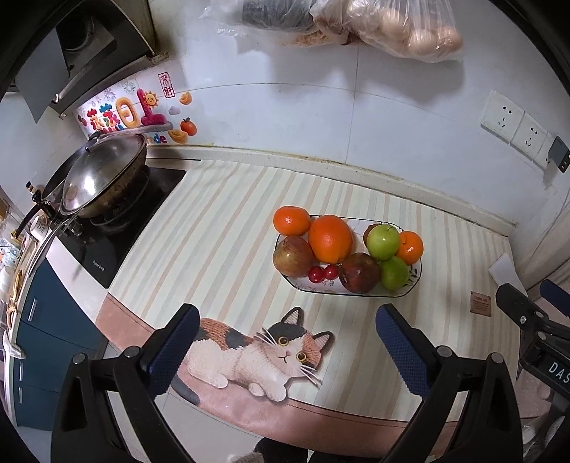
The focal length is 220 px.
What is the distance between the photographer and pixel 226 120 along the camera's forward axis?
48.1 cm

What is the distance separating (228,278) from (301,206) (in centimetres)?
22.2

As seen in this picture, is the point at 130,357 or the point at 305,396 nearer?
the point at 130,357

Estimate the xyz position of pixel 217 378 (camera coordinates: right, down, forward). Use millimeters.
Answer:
(-114, 226, 297)

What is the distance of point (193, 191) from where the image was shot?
1.748 ft

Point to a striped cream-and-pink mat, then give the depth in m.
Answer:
(228,228), 0.460 m

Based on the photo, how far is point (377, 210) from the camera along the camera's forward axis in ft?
1.521

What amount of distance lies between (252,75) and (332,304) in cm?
48.0

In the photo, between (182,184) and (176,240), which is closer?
(176,240)

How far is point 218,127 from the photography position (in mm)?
507

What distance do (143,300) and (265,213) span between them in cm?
33.0

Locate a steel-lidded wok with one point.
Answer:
(99,177)

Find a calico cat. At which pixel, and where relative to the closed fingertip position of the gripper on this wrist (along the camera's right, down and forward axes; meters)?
(263, 356), offset (-0.036, 0.150, 0.187)

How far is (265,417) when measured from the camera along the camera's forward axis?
0.260 m

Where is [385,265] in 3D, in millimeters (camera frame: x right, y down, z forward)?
(164, 40, 332)

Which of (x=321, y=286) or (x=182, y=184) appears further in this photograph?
(x=182, y=184)

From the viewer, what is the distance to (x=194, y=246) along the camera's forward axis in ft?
1.442

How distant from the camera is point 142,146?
0.426m

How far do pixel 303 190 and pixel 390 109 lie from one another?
0.273 meters

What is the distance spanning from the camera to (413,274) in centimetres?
35.3
